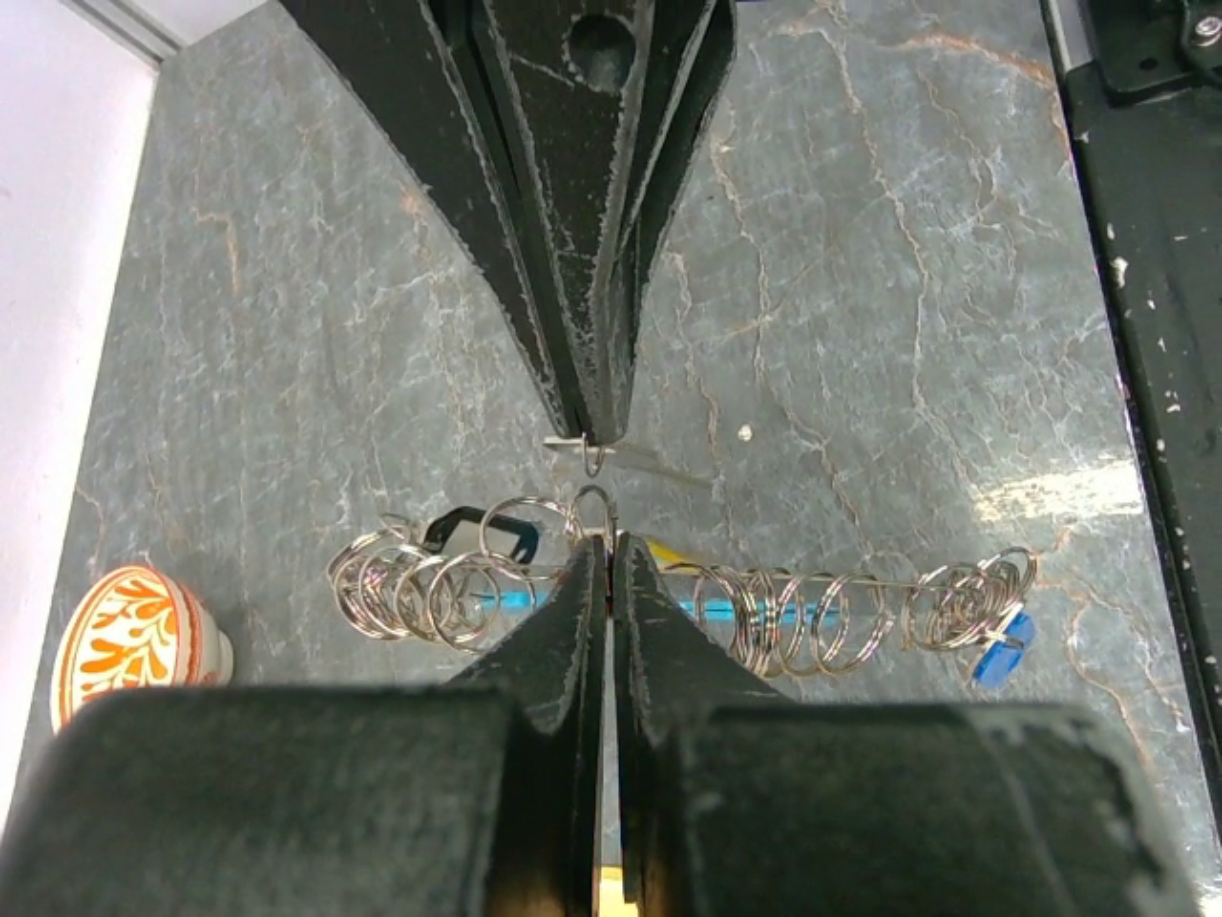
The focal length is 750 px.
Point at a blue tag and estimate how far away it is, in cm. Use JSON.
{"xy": [999, 660], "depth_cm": 27.5}
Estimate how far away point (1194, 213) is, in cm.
28.5
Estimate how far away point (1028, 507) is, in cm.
28.8
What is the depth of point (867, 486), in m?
0.32
